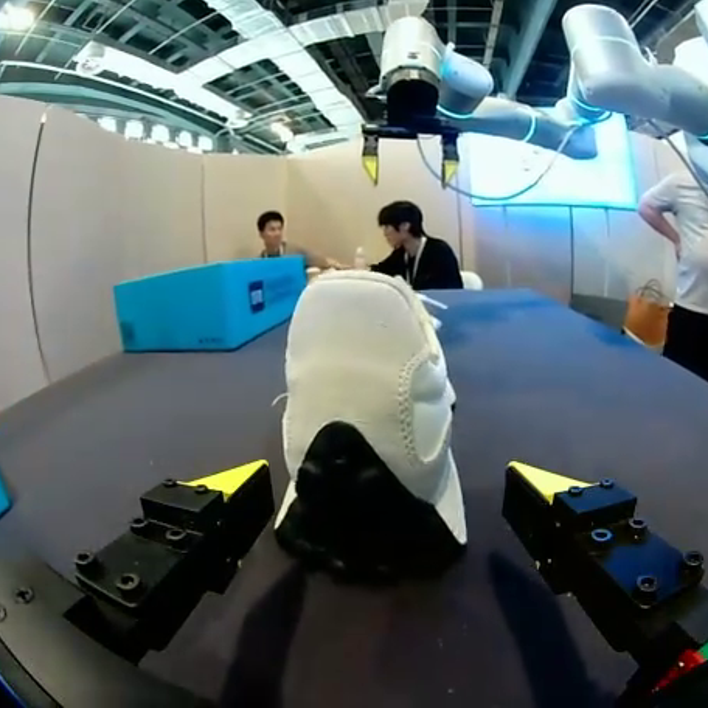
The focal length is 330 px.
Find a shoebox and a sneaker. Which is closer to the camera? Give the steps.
Shoebox: at (215, 305), depth ≈ 46.2 cm
Sneaker: at (373, 510), depth ≈ 10.3 cm
Depths: 10.3 < 46.2
Answer: sneaker
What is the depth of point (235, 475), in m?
0.085
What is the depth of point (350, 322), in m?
0.105
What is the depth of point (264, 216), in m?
2.216
